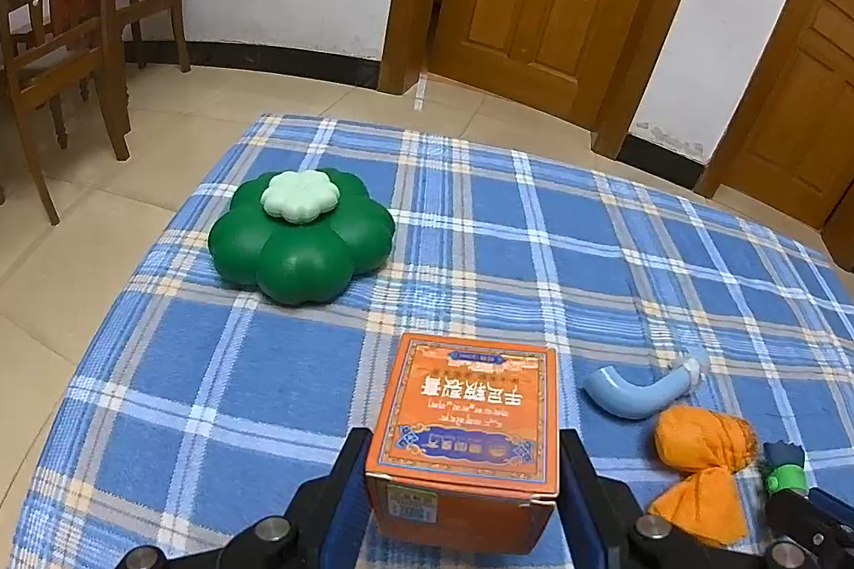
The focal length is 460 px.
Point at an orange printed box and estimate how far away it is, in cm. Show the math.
Position in the image: (468, 426)
Edges: (375, 435), (557, 453)
Span in the image = √((557 - 375)² + (453 - 435)²) = 183 px
Real span ≈ 4.4 cm
Distance = focal length · real span / span in the image = 460 · 4.4 / 183 = 11.1 cm
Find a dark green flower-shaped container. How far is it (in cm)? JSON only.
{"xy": [302, 238], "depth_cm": 20.2}
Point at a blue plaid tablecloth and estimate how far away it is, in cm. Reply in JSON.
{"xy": [551, 245], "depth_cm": 28.1}
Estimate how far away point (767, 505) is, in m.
0.17
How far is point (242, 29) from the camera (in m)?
1.53
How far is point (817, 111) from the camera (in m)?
1.46
